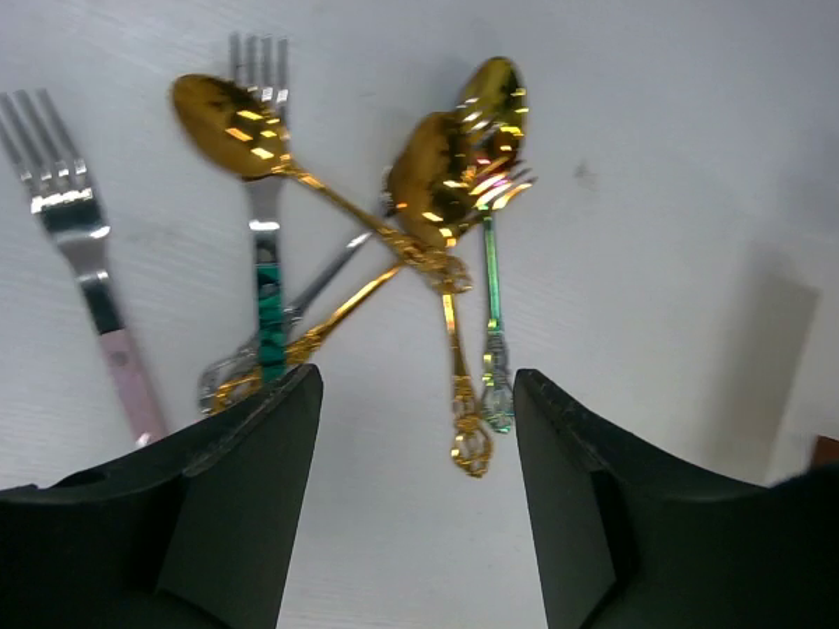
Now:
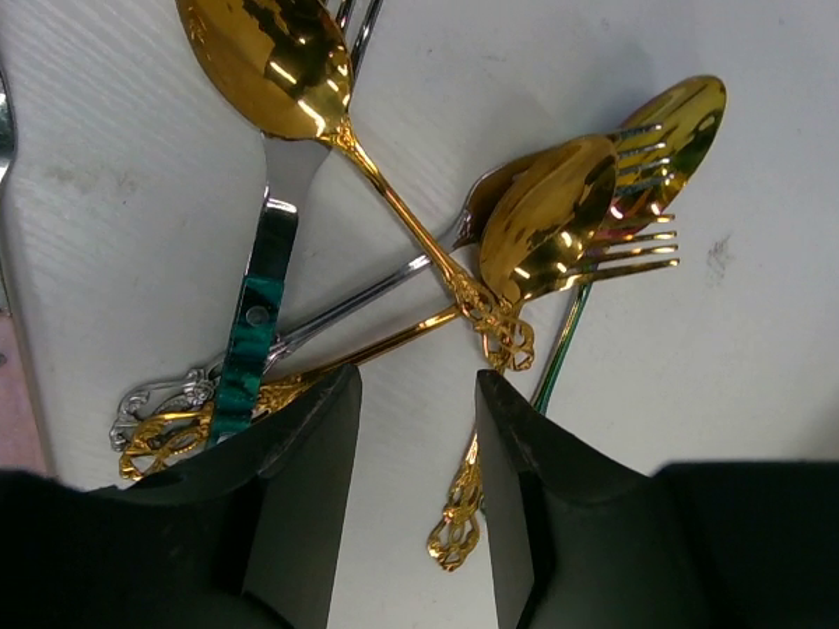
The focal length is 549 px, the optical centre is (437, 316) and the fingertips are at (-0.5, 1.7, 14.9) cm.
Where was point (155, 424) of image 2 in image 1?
[226, 391]
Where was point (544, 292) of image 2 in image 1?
[461, 234]
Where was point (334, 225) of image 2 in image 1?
[303, 226]
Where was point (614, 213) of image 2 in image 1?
[481, 161]
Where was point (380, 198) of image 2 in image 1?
[325, 200]
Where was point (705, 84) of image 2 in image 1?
[492, 64]
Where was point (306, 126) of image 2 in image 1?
[265, 165]
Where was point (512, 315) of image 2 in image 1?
[444, 254]
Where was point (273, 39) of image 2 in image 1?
[229, 116]
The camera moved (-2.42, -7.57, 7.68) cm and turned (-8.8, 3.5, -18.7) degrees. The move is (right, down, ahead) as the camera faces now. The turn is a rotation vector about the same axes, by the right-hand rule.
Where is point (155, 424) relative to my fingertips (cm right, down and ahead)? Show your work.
Match in image 1: (226, 391)
Lens distortion: small
With the camera's turn undone = (226, 391) rotated by (8.8, -3.5, 18.7) degrees = (187, 230)
Parallax in y = 230 - 424 = -194 px
Pixels from centre = 230 - 316 = -86 px
Depth = (focal length * move down - pixels from centre * move ahead) / parallax = (549 * (-7.57) - (-86) * 7.68) / (-194) = (-4155.93 - (-660.48)) / (-194) = -3495.45 / (-194) = 18.0 cm
Right of the camera: about -9.4 cm
Down from the camera: about 3.6 cm
Offset = (right, down, depth) - fingertips = (-9.4, 3.6, 18.0) - (-0.5, 1.7, 14.9) = (-8.9, 1.9, 3.1) cm
Between the fingers? no
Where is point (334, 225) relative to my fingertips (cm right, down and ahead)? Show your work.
Match in image 1: (303, 226)
Lens distortion: small
With the camera's turn undone = (303, 226) rotated by (8.8, -3.5, 18.7) degrees = (313, 89)
Parallax in y = 89 - 225 = -136 px
Pixels from centre = 89 - 316 = -227 px
Depth = (focal length * move down - pixels from centre * move ahead) / parallax = (549 * (-7.57) - (-227) * 7.68) / (-136) = (-4155.93 - (-1743.36)) / (-136) = -2412.57 / (-136) = 17.7 cm
Right of the camera = (x - centre x) * depth / focal length = (334 - 437) * 17.7 / 549 = -3.3 cm
Down from the camera = (y - centre y) * depth / focal length = (225 - 316) * 17.7 / 549 = -2.9 cm
Offset = (right, down, depth) - fingertips = (-3.3, -2.9, 17.7) - (-0.5, 1.7, 14.9) = (-2.8, -4.6, 2.8) cm
Between the fingers? no
